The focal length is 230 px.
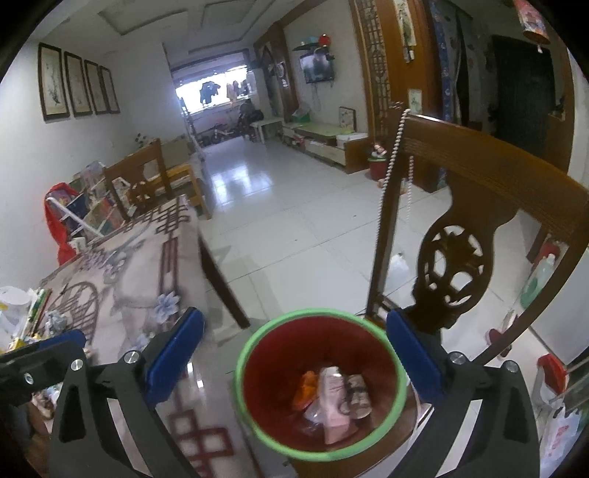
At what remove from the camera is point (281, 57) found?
2899 mm

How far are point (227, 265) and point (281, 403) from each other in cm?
125.9

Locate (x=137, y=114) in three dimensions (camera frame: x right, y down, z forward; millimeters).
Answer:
(-2434, -2059, 2393)

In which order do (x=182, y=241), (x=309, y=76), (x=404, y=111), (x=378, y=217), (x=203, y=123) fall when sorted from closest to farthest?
1. (x=404, y=111)
2. (x=182, y=241)
3. (x=378, y=217)
4. (x=309, y=76)
5. (x=203, y=123)

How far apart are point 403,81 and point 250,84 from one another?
12.794ft

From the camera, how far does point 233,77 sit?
4011 millimetres

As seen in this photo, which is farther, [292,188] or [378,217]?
[292,188]

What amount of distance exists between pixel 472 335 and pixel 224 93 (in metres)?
5.802

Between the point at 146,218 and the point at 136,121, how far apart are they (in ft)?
10.734

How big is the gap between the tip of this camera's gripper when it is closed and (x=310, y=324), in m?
0.265

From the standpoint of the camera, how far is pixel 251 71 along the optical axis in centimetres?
370.7

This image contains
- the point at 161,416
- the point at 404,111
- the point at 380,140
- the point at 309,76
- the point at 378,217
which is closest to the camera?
the point at 161,416

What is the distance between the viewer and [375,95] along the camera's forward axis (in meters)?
1.800

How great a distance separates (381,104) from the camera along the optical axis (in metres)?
1.804

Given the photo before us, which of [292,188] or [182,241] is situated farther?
[292,188]

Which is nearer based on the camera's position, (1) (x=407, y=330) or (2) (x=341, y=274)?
(1) (x=407, y=330)

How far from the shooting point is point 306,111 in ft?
10.542

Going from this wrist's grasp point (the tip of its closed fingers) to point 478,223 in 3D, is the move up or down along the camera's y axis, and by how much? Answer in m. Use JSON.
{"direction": "up", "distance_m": 0.076}

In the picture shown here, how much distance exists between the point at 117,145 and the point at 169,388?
303.8cm

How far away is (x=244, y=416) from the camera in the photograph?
0.236 meters

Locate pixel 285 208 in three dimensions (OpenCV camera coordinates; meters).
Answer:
(-0.085, -0.346, 1.996)

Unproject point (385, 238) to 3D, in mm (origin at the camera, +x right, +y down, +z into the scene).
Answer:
(203, -21, 478)

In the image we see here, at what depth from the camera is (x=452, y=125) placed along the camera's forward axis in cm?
25.8

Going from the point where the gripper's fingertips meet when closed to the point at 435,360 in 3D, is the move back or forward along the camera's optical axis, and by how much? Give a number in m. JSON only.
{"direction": "back", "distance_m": 0.065}

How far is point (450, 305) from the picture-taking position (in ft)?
1.179

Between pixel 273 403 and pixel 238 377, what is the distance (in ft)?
0.483

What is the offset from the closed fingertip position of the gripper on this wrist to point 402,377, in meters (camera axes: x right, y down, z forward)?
(0.144, 0.140, 0.115)
